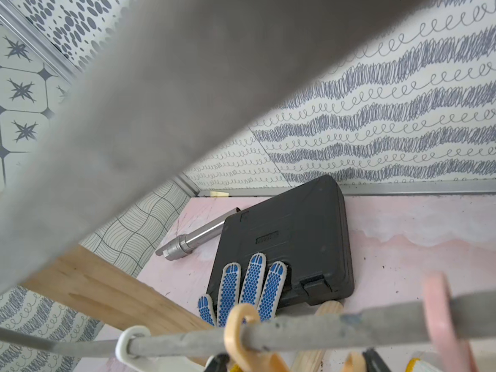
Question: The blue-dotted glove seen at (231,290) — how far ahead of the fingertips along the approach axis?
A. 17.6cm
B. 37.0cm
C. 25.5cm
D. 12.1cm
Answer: C

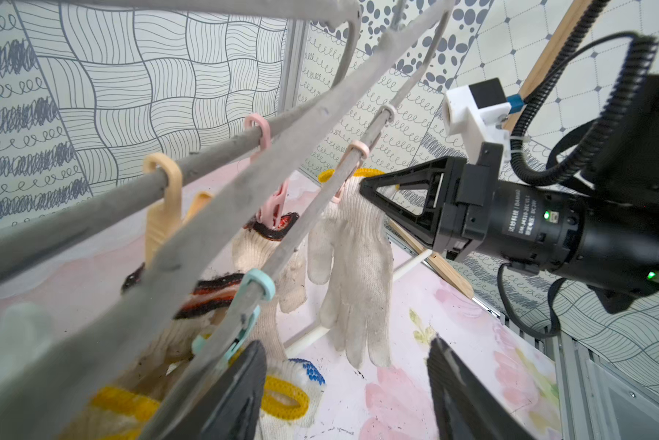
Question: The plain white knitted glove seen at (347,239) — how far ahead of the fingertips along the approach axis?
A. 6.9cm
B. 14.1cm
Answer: B

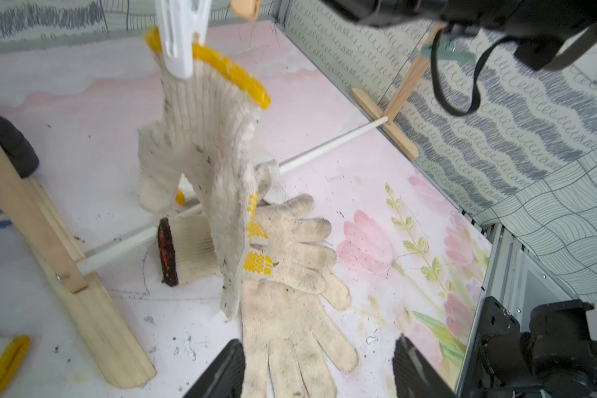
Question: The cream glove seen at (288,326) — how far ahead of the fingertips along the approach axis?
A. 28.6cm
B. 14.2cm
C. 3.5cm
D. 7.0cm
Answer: B

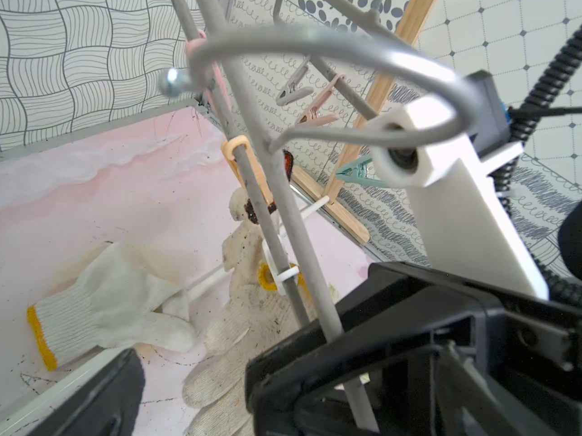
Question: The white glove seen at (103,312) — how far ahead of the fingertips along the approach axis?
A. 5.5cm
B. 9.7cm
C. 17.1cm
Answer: C

